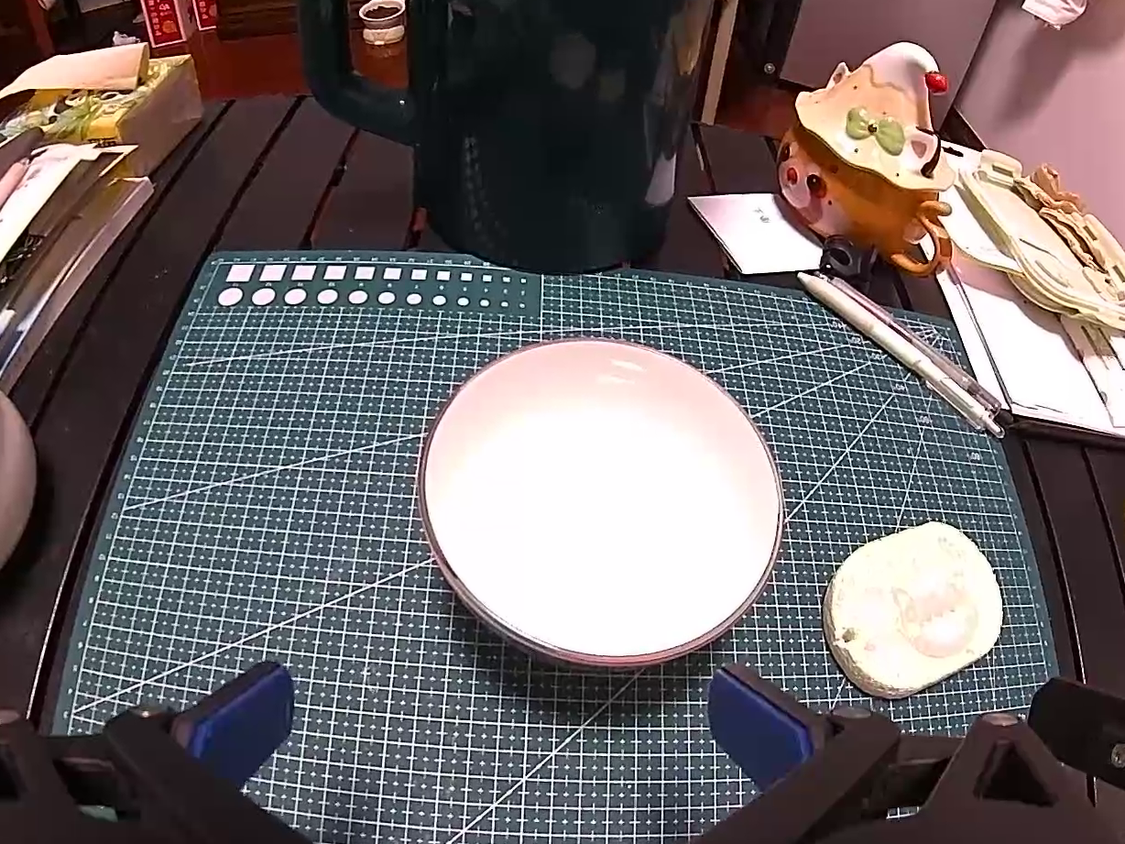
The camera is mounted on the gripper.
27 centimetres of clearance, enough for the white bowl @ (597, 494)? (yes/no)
yes
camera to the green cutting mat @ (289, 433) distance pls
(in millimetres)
281 millimetres
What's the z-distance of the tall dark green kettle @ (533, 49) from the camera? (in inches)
9.3 inches
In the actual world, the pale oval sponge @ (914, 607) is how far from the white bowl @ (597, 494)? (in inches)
5.7 inches
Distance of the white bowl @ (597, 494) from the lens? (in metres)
0.210 metres
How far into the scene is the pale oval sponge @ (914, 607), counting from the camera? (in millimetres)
235 millimetres
